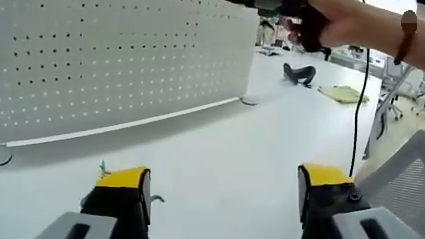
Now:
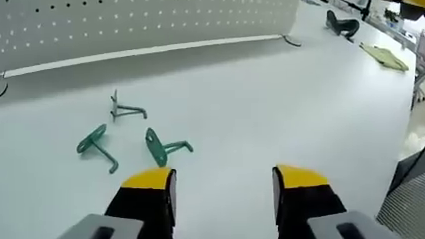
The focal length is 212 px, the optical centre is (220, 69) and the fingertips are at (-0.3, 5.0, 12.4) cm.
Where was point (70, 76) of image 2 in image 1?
[63, 149]
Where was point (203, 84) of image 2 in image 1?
[171, 151]
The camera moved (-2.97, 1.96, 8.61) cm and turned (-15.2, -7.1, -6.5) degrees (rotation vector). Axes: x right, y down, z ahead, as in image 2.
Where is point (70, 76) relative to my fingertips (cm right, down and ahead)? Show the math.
Same point in image 1: (63, 149)
Lens distortion: too large to triangulate
Depth by eye ≈ 26.3 cm
Right of the camera ≈ -22.7 cm
Down from the camera ≈ 1.0 cm
Offset = (right, down, depth) − fingertips = (-22.7, 1.0, 26.3) − (-0.3, 5.0, 12.4) = (-22.4, -4.0, 13.9) cm
Between the fingers? no
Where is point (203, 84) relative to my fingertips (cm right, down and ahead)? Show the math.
Same point in image 1: (171, 151)
Lens distortion: small
Without the rotation = (171, 151) rotated by (15.2, 7.1, 6.5) degrees = (195, 86)
Parallax in x = 195 − 203 = -8 px, too small to triangulate
Depth by eye ≈ 32.3 cm
Right of the camera = (x − centre x) × depth / focal length = (203 − 220) × 32.3 / 212 = -2.6 cm
Down from the camera = (y − centre y) × depth / focal length = (84 − 69) × 32.3 / 212 = 2.3 cm
Offset = (right, down, depth) − fingertips = (-2.6, 2.3, 32.3) − (-0.3, 5.0, 12.4) = (-2.3, -2.7, 19.9) cm
Between the fingers? no
